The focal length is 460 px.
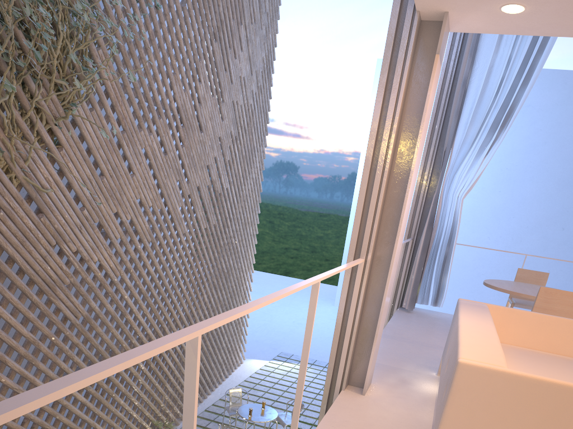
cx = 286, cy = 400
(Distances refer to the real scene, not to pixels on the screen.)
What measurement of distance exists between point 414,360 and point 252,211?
352 centimetres

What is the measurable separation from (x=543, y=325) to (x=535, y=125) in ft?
25.9

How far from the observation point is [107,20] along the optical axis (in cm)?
206

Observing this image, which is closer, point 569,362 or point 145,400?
point 569,362

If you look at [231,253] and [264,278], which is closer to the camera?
[231,253]

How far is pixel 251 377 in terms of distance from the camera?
549 centimetres

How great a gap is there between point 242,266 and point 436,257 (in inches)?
97.1

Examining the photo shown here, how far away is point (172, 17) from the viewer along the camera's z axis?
277 cm

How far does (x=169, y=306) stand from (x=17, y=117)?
5.74 ft

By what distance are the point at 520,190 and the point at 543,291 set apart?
725 cm

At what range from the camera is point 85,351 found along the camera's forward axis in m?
2.60

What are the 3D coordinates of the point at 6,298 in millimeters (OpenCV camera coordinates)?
(-1209, -438, 1987)

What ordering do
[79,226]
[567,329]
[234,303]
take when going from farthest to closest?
[234,303]
[79,226]
[567,329]

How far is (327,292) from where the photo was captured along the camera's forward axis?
11.3 metres

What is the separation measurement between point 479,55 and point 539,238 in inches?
255

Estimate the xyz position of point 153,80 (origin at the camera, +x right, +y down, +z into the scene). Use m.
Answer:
(-0.81, -1.94, 2.80)

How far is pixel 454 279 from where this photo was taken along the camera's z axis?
8929 mm

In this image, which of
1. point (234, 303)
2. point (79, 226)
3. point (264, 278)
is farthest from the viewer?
point (264, 278)

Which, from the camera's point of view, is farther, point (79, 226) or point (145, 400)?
point (145, 400)

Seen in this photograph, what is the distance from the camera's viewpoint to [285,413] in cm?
426

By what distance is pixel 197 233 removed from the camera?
3.77 m

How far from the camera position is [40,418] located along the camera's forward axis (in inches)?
95.9

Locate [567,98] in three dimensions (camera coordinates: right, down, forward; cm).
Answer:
(455, -488, 744)
